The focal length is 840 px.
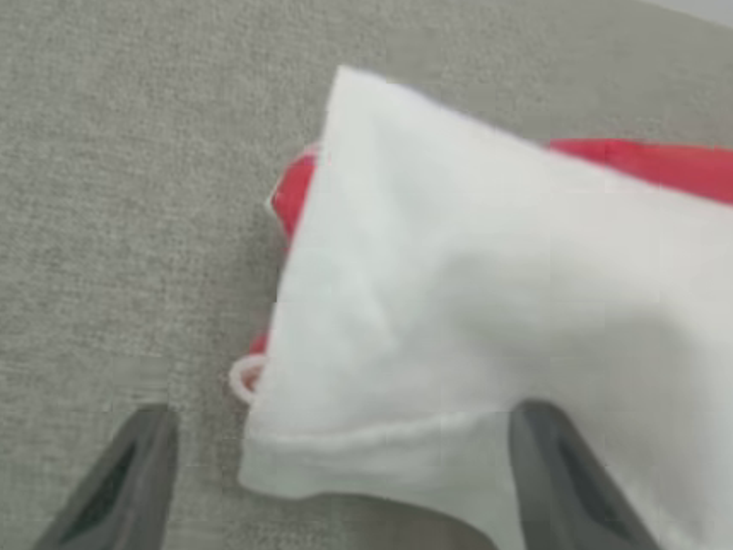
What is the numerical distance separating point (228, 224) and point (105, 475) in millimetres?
84

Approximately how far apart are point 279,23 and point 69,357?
5.07 inches

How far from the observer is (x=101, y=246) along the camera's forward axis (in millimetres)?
154

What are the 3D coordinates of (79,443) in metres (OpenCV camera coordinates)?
(-0.045, 0.026, 0.125)

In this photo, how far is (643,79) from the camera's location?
0.907 feet

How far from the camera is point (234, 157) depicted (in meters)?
0.183

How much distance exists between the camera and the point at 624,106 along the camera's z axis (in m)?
0.255

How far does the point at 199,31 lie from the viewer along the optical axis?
218 millimetres

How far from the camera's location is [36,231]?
15.2 centimetres

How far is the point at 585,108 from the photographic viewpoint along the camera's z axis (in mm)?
245

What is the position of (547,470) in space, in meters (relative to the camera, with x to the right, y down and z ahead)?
(0.020, 0.022, 0.090)

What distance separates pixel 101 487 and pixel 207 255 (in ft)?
0.251

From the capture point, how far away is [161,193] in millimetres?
168
